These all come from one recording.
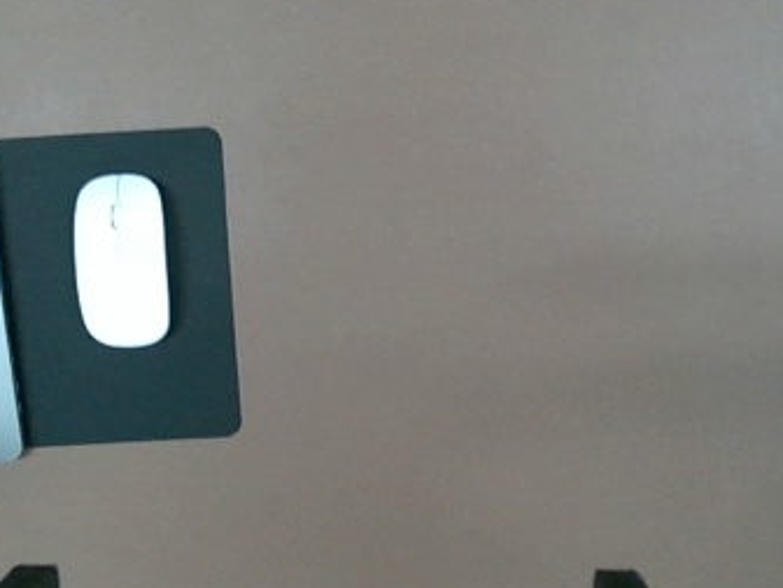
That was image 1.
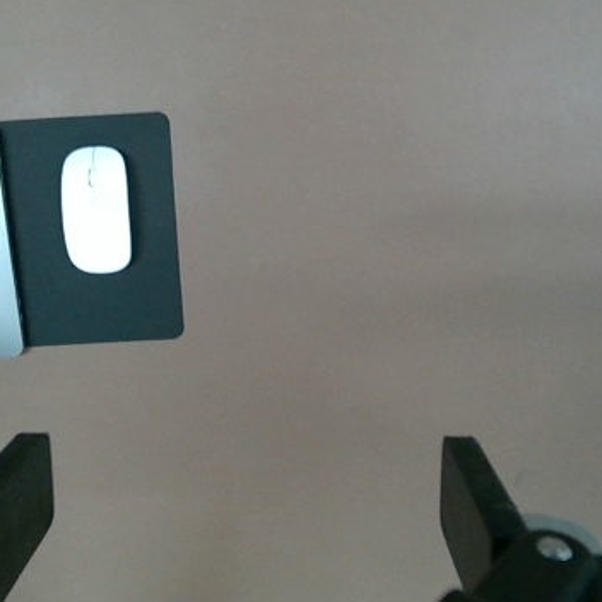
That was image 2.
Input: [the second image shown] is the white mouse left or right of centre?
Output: left
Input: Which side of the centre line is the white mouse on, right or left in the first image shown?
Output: left
